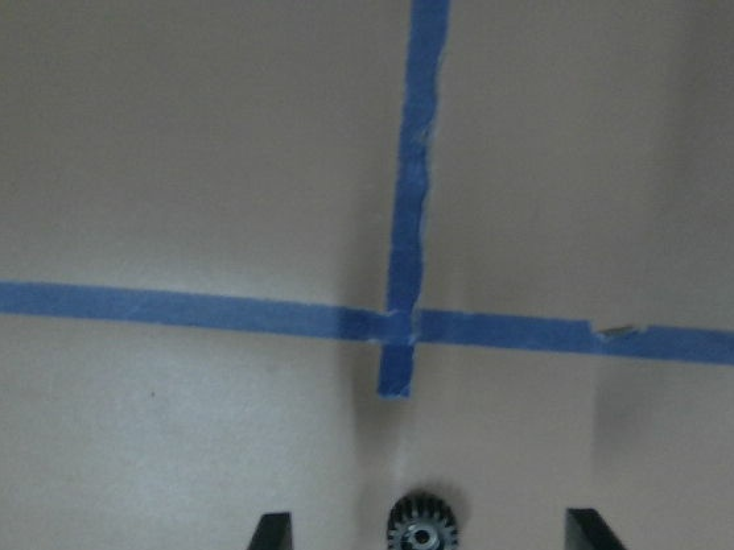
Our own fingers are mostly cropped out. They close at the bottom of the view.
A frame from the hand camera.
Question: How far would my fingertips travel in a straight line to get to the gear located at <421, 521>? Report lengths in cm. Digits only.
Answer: 2.4

